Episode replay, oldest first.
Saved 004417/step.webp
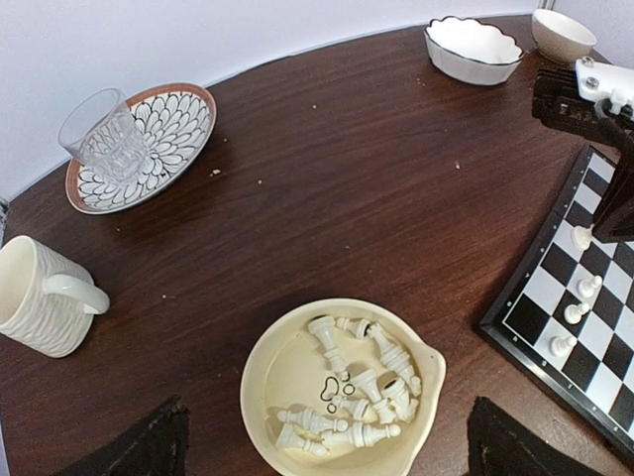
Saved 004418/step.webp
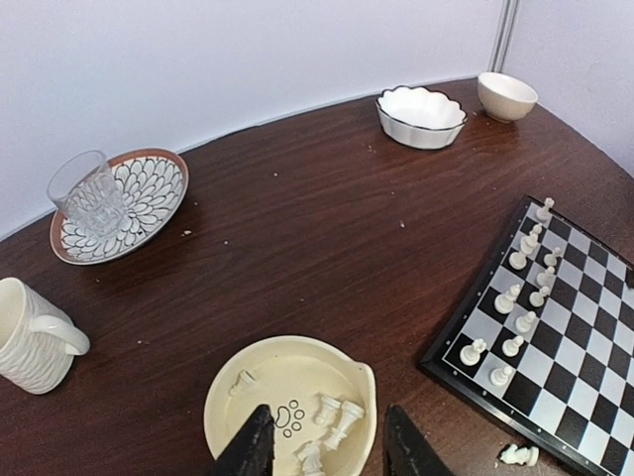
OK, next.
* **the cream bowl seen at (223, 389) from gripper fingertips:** 0.177 metres.
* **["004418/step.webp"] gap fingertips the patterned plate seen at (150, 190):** 0.418 metres.
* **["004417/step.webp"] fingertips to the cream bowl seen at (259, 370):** 0.138 metres.
